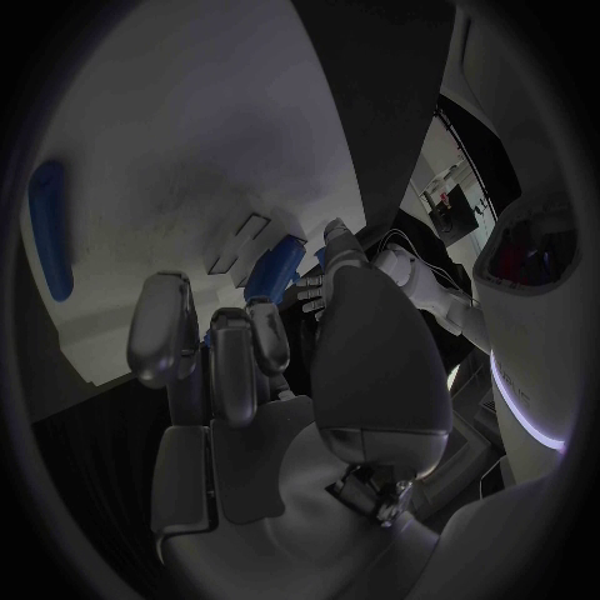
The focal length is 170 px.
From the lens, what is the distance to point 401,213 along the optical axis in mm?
1096

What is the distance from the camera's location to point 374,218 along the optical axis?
0.295 meters

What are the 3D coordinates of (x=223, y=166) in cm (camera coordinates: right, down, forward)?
(-3.4, -5.0, 6.6)

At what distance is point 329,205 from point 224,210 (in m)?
0.107

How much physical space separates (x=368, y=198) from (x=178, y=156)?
21.2cm

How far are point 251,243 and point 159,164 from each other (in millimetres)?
73

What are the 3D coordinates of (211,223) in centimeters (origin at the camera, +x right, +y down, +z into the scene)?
(-5.0, -3.7, 9.1)

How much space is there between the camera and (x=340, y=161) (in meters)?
0.108

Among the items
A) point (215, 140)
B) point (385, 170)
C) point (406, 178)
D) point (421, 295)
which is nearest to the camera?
point (215, 140)

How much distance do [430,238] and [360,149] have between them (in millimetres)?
1419

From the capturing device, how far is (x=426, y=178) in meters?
0.961

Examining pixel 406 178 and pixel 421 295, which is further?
pixel 421 295

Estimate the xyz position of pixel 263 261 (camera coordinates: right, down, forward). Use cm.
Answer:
(-2.5, -2.4, 13.1)

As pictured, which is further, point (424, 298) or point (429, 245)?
point (429, 245)

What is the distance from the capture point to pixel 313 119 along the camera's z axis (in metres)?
0.068

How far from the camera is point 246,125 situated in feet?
0.181

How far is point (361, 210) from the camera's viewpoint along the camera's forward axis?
221 millimetres

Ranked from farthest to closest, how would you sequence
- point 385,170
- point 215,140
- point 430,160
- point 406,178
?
point 430,160 > point 406,178 > point 385,170 > point 215,140

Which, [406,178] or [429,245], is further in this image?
[429,245]

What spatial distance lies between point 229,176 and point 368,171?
0.134m

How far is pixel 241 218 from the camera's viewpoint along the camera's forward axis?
0.091m

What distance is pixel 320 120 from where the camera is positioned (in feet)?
0.230

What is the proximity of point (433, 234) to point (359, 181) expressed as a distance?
142.7 centimetres
